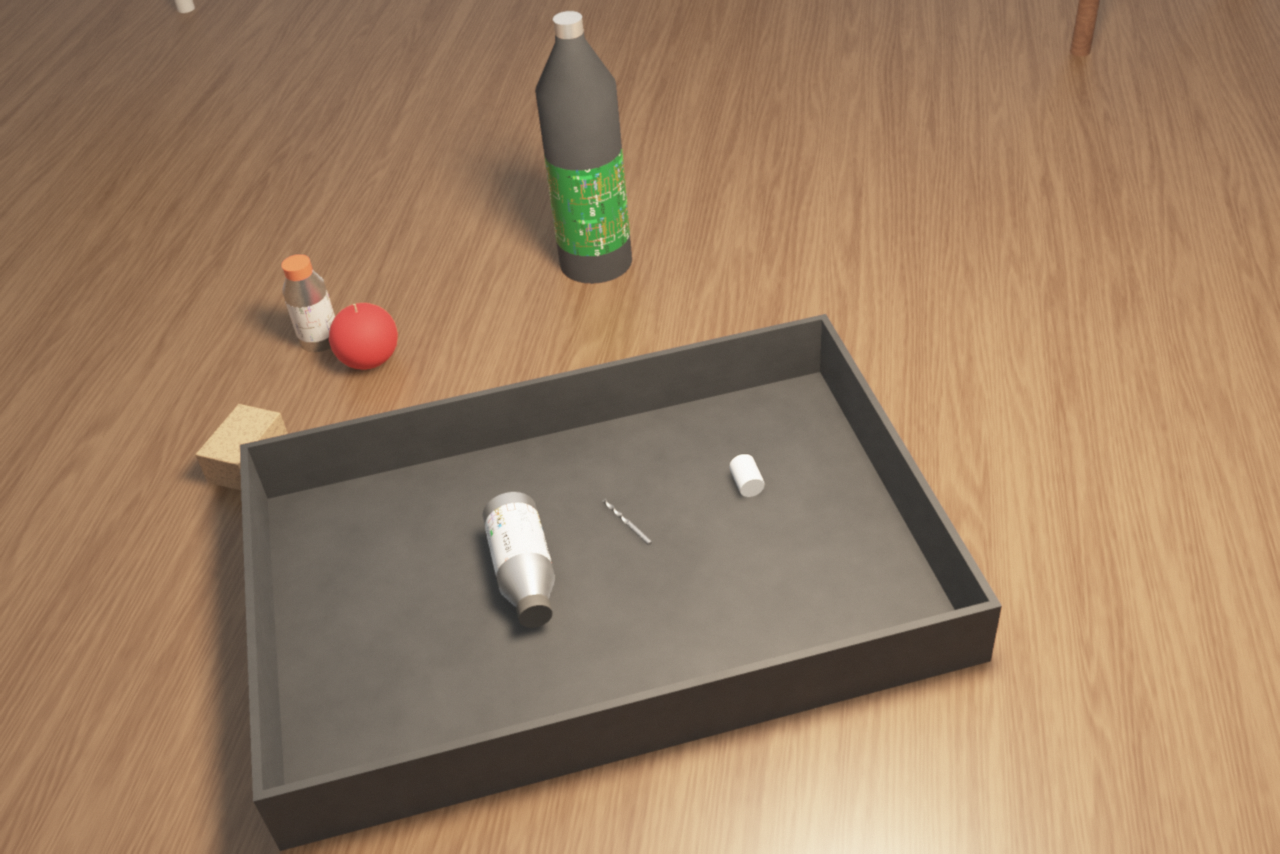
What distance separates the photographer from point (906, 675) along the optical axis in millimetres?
1057

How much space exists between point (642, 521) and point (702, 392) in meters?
0.181

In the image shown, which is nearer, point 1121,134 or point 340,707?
point 340,707

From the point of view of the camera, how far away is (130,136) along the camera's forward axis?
183.6cm

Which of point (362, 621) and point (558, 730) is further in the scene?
point (362, 621)

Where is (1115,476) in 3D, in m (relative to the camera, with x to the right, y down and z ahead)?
(0.456, 0.047, 1.219)

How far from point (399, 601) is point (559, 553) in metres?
0.153

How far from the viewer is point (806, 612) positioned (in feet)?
3.686

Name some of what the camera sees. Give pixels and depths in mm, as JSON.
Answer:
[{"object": "cylinder", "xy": [746, 475], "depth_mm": 1217}]

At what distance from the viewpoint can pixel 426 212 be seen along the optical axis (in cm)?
163.6

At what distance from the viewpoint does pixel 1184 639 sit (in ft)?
3.536

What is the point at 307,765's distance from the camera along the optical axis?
1046 mm

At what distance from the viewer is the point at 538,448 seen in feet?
4.263

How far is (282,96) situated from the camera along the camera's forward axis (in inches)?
74.44

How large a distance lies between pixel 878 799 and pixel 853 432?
1.344 feet

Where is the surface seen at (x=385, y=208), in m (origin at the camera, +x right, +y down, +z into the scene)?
(-0.331, -0.284, 1.650)

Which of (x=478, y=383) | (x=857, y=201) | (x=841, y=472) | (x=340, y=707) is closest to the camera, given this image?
(x=340, y=707)

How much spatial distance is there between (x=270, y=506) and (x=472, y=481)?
0.664ft
